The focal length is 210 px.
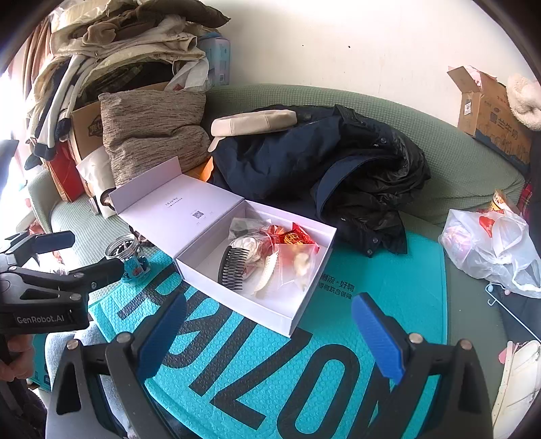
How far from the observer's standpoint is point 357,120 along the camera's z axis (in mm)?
363

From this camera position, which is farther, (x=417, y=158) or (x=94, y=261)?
(x=94, y=261)

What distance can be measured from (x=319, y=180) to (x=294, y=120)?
0.170m

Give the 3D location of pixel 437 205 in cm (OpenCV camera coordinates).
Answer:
(56.6, -9.3, 52.5)

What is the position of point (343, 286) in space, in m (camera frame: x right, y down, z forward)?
(0.140, 0.101, 0.367)

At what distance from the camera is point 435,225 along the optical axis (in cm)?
54.5

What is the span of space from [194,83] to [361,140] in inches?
23.18

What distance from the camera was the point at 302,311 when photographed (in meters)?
0.305

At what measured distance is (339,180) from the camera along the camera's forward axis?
36.4cm

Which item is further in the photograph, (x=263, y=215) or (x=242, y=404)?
(x=263, y=215)

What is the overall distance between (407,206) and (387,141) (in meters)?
0.331

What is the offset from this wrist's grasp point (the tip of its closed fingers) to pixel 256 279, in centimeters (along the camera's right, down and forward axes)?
(-2.4, 4.9, 24.7)

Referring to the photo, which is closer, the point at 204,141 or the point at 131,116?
the point at 131,116

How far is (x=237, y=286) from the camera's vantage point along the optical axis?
13.99 inches

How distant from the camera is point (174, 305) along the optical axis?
0.309 feet

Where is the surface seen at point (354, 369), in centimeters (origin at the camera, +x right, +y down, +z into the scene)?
(12.9, 20.7, 24.5)

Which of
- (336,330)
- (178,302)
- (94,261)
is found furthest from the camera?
(94,261)

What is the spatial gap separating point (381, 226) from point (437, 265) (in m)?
0.184

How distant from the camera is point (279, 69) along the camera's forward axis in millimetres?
644

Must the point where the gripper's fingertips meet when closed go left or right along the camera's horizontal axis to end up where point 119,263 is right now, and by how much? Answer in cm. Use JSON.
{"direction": "left", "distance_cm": 11.9}

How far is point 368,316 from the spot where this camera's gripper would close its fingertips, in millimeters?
63

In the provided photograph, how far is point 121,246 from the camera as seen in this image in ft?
1.137

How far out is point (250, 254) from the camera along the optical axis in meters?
0.385

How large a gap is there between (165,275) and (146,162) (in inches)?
11.74

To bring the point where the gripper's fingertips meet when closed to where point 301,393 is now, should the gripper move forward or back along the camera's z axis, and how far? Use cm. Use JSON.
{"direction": "forward", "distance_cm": 9.4}

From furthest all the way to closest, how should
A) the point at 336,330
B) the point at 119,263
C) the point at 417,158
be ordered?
the point at 417,158, the point at 336,330, the point at 119,263

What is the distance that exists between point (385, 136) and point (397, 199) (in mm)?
144
